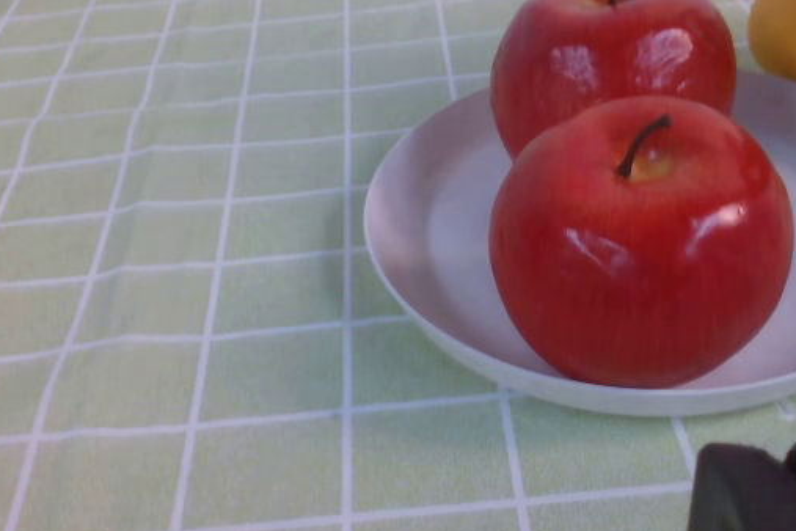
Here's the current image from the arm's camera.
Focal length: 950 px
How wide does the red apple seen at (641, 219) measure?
77 millimetres
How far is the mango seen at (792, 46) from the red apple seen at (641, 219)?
168 millimetres
